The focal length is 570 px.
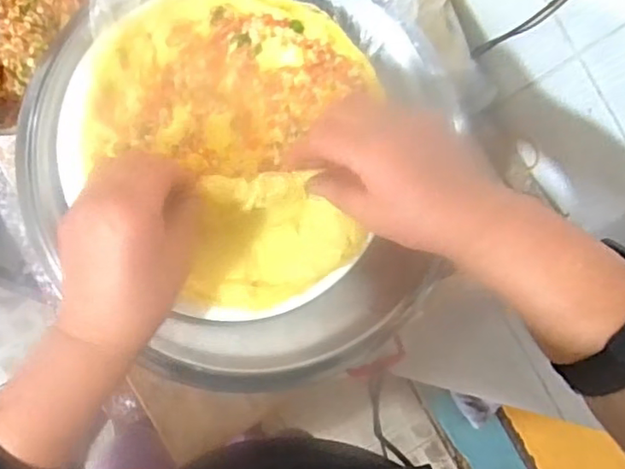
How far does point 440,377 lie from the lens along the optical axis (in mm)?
1073

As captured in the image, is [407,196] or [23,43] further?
[23,43]

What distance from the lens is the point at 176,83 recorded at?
39.9 cm

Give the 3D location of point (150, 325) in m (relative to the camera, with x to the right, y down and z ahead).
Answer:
(-0.091, 0.051, 0.308)

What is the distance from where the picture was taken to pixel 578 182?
0.562m

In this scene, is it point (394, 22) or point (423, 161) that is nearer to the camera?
point (423, 161)

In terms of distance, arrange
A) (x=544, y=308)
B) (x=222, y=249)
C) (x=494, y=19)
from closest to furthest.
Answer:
1. (x=544, y=308)
2. (x=222, y=249)
3. (x=494, y=19)

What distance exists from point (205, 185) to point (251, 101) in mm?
84

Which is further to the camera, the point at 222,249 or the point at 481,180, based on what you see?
the point at 222,249

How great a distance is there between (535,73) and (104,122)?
0.372 metres

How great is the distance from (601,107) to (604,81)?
0.071 ft

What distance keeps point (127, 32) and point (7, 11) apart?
5.91 inches

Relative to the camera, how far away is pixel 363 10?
0.439 meters

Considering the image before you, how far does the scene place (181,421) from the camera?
1.580 feet

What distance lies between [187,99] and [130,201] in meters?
0.128

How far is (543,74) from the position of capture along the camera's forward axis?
52.8 centimetres

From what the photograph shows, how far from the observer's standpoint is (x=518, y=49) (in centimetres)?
54.1

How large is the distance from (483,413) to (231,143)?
1.142 meters

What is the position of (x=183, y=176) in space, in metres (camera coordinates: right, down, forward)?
(-0.078, -0.035, 0.337)

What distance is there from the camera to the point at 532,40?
527 millimetres

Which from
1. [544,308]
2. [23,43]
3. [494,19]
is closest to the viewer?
[544,308]

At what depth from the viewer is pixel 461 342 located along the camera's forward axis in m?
1.042

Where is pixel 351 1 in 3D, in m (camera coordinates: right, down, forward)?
(0.026, -0.170, 0.438)
